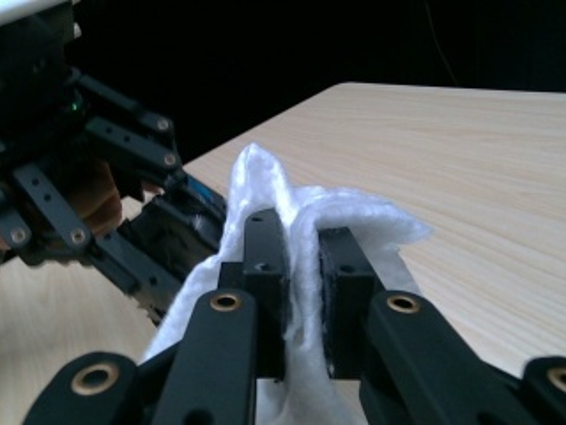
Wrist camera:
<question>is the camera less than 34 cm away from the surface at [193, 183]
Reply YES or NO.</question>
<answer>YES</answer>
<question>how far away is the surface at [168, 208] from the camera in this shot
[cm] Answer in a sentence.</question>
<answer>The surface at [168, 208] is at a depth of 15.4 cm.</answer>
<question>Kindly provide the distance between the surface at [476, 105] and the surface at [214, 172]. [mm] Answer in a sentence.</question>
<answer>The real-world distance between the surface at [476, 105] and the surface at [214, 172] is approximately 316 mm.</answer>
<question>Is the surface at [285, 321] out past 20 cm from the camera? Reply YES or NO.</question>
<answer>NO</answer>
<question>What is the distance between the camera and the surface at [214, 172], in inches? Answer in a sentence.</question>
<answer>The surface at [214, 172] appears at a camera distance of 19.5 in.</answer>
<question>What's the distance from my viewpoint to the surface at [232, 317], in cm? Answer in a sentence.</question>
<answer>From where the picture was taken, the surface at [232, 317] is about 6.4 cm away.</answer>
